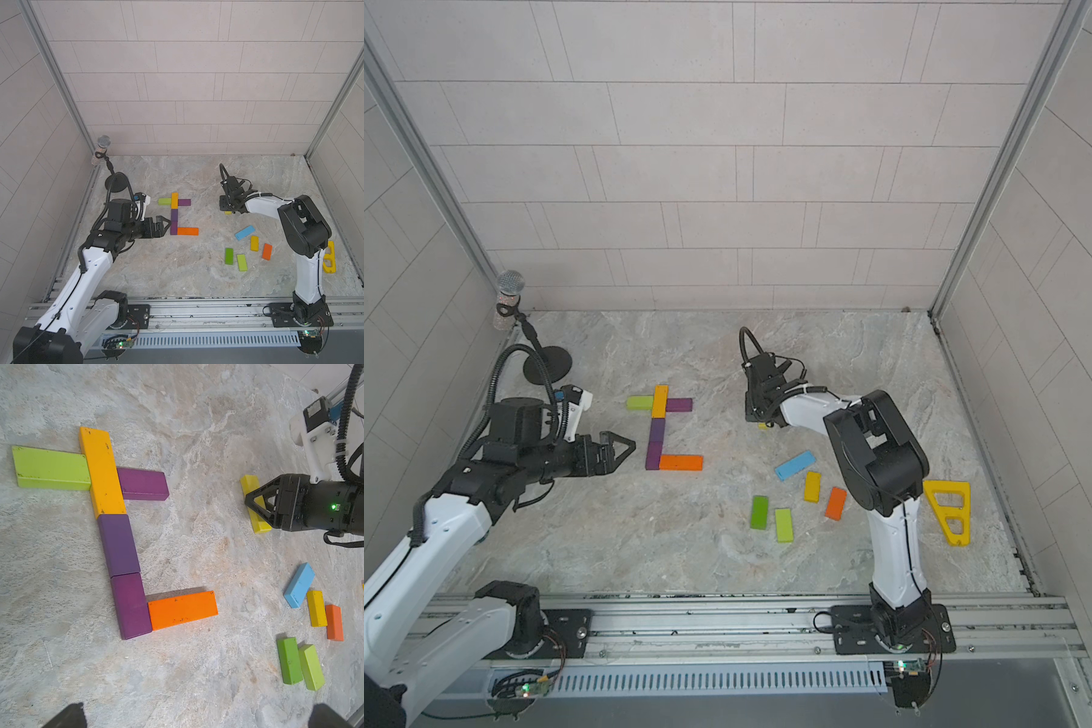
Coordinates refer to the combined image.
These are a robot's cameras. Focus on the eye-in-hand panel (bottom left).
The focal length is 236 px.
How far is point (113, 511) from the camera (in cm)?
23.9
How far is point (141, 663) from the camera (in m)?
0.236
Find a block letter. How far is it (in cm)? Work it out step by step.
Position in the image: (119, 544)
Endpoints: (112, 514), (125, 574)
Apparent size = √((125 − 112)² + (574 − 514)²) = 61 px
Real size ≈ 5.9 cm
Distance = focal length × real size / apparent size = 236 × 5.9 / 61 = 22.8 cm
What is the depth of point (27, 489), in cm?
21.4
